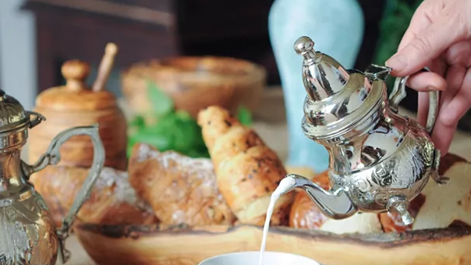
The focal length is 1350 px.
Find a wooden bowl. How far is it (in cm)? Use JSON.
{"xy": [195, 83], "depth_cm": 162.4}
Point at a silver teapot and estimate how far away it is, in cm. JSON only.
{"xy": [363, 139], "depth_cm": 105.5}
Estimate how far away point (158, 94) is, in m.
1.592
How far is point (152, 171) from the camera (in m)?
1.265
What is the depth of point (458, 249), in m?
1.133
